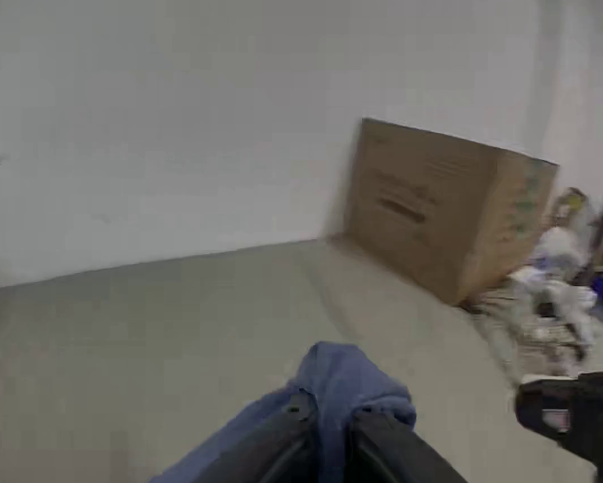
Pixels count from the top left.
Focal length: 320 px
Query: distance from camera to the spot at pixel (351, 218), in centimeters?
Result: ~129.7 centimeters
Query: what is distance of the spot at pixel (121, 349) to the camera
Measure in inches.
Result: ~24.2 inches
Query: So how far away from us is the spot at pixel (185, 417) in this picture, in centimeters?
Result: ~48.7 centimeters
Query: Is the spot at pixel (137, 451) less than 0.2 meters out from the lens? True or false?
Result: False
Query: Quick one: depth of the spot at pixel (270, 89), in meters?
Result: ~0.951 meters
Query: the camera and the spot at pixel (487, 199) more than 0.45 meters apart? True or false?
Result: True
